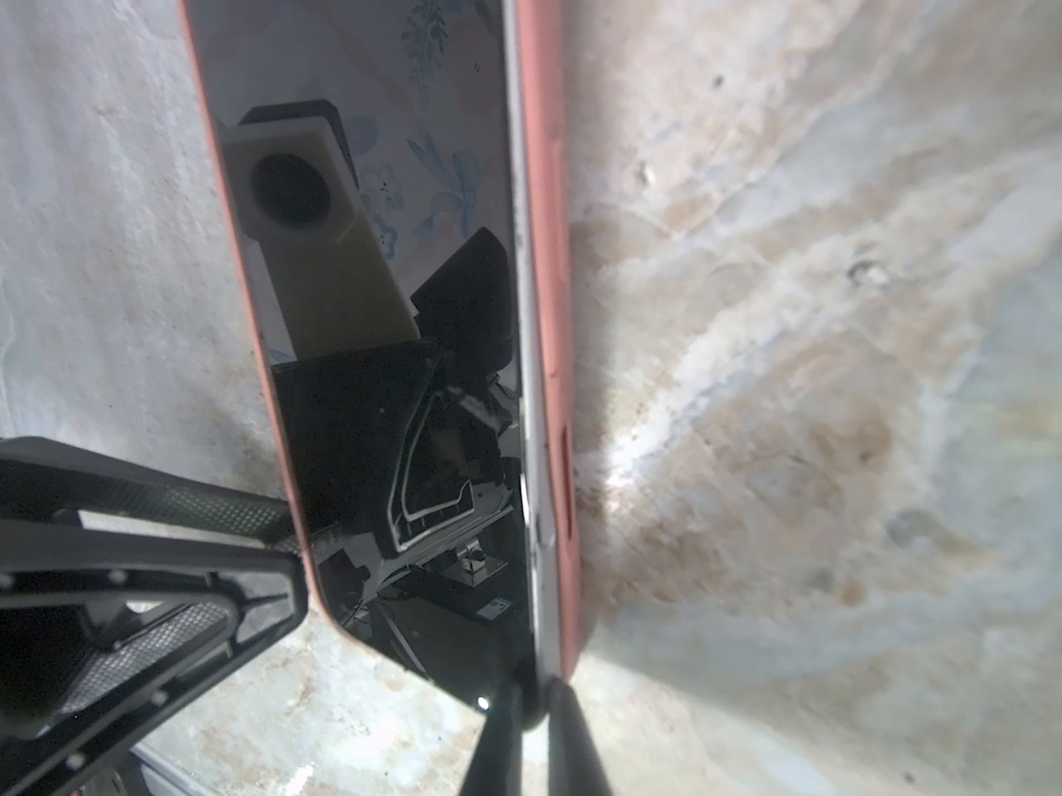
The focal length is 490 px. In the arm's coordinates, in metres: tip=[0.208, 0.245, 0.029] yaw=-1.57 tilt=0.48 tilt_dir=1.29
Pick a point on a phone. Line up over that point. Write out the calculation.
Phone: pixel (386, 113)
Going straight down, the gripper lands at: (565, 649)
Gap right in the image ≈ -0.029 m
Gap up in the image ≈ 0.099 m
Image right, in the arm's axes = (cos(yaw), sin(yaw)) = (cos(-1.57), sin(-1.57)) = (0.001, -1.000)
Image up, in the arm's axes = (-sin(yaw), cos(yaw)) = (1.000, 0.001)
Move = gap right × image right + gap up × image up = -0.029 × (0.001, -1.000) + 0.099 × (1.000, 0.001) = (0.099, 0.029) m
Goal = tip + move = (0.208, 0.245) + (0.099, 0.029) = (0.307, 0.274) m
Length of the move = √(0.099² + 0.029²) = 0.103 m
Lined up already (within 0.02 m)? 0.103 ≥ 0.02, so no
